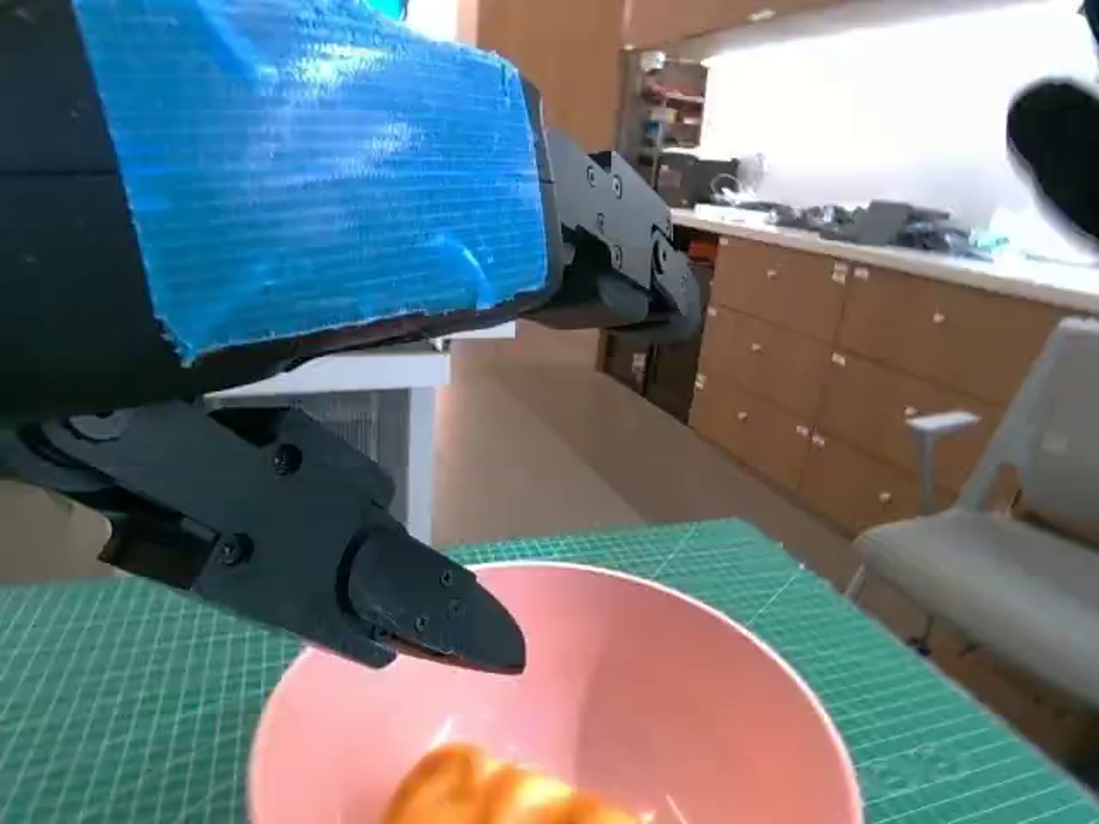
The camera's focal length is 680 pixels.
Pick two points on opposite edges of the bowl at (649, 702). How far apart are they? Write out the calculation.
Actual size ≈ 19.4 cm
Edge pixels: (272, 693), (811, 693)
Size in pixels = 811 - 272 = 539 px
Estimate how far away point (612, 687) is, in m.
0.305
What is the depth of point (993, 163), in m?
1.919
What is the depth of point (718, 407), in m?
2.414
